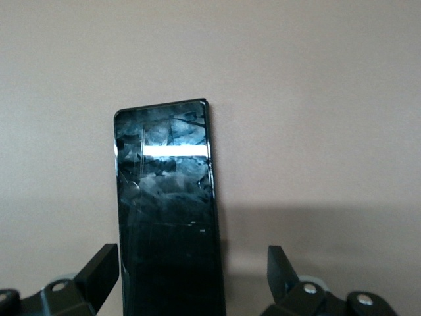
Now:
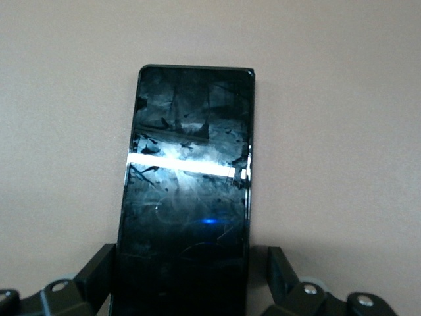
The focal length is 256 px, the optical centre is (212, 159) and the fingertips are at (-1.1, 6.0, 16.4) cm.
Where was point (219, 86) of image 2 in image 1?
[178, 119]
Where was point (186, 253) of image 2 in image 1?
[173, 258]
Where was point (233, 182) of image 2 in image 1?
[199, 198]
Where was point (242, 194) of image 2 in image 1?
[208, 207]
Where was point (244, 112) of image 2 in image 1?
[201, 138]
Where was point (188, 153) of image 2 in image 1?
[161, 179]
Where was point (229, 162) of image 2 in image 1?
[194, 183]
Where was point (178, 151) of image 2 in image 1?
[154, 179]
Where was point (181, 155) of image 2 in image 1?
[157, 182]
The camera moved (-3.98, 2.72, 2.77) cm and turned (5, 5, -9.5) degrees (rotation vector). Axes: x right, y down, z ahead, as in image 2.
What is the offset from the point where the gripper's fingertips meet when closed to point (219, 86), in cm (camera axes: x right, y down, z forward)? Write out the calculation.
Match in image 1: (178, 119)
Lens distortion: small
With the camera's turn undone = (178, 119) rotated by (-5, -5, 9.5) degrees = (161, 134)
Parallax in x = 161 − 219 = -58 px
Pixels from centre = 161 − 212 = -51 px
Depth = (focal length × move right − pixels from centre × move ahead) ÷ parallax = (256 × (-3.98) − (-51) × 2.77) ÷ (-58) = (-1018.88 − (-141.27)) ÷ (-58) = -877.61 ÷ (-58) = 15.1 cm
Right of the camera = (x − centre x) × depth ÷ focal length = (219 − 212) × 15.1 ÷ 256 = 0.4 cm
Down from the camera = (y − centre y) × depth ÷ focal length = (86 − 159) × 15.1 ÷ 256 = -4.3 cm
Offset = (right, down, depth) − fingertips = (0.4, -4.3, 15.1) − (-1.1, 6.0, 16.4) = (1.5, -10.3, -1.3) cm
Between the fingers? no
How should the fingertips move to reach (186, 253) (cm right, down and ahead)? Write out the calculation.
Match in image 1: (173, 258)
Lens distortion: small
With the camera's turn undone = (173, 258) rotated by (-5, -5, 9.5) degrees = (129, 277)
Parallax in x = 129 − 186 = -57 px
Pixels from centre = 129 − 212 = -83 px
Depth = (focal length × move right − pixels from centre × move ahead) ÷ parallax = (256 × (-3.98) − (-83) × 2.77) ÷ (-57) = (-1018.88 − (-229.91)) ÷ (-57) = -788.97 ÷ (-57) = 13.8 cm
Right of the camera = (x − centre x) × depth ÷ focal length = (186 − 212) × 13.8 ÷ 256 = -1.4 cm
Down from the camera = (y − centre y) × depth ÷ focal length = (253 − 159) × 13.8 ÷ 256 = 5.1 cm
Offset = (right, down, depth) − fingertips = (-1.4, 5.1, 13.8) − (-1.1, 6.0, 16.4) = (-0.3, -0.9, -2.6) cm
Between the fingers? maybe
